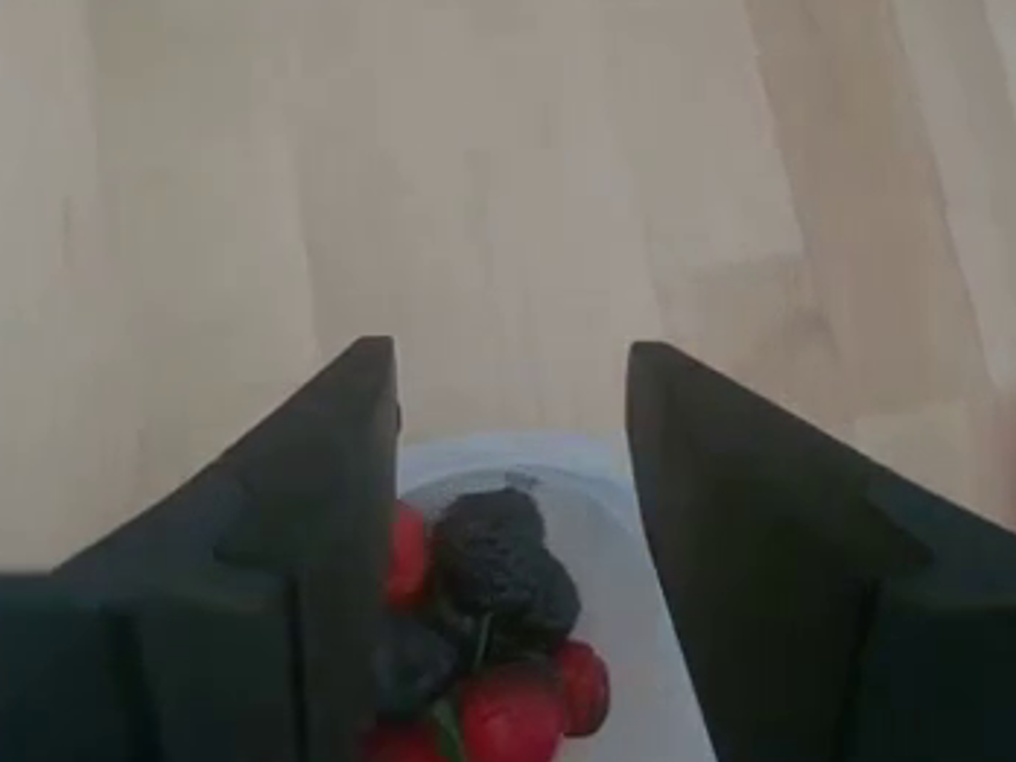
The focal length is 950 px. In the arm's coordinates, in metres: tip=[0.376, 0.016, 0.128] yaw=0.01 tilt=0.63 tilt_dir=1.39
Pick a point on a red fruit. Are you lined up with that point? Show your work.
Red fruit: pixel (512, 716)
Going straight down, the gripper lands at: (397, 456)
Error right in the picture ≈ 0.021 m
Error up in the picture ≈ -0.053 m
Picture right, in the arm's axes = (cos(yaw), sin(yaw)) = (cos(0.01), sin(0.01)) = (1.000, 0.010)
Picture up, in the arm's axes = (-sin(yaw), cos(yaw)) = (-0.010, 1.000)
Move = error right × picture right + error up × picture up = 0.021 × (1.000, 0.010) + (-0.053) × (-0.010, 1.000) = (0.022, -0.053) m
Goal = tip + move = (0.376, 0.016) + (0.022, -0.053) = (0.398, -0.037) m
Distance to move = √(0.022² + (-0.053)²) = 0.057 m
Lined up (within 0.02 m)? 0.057 ≥ 0.02, so no
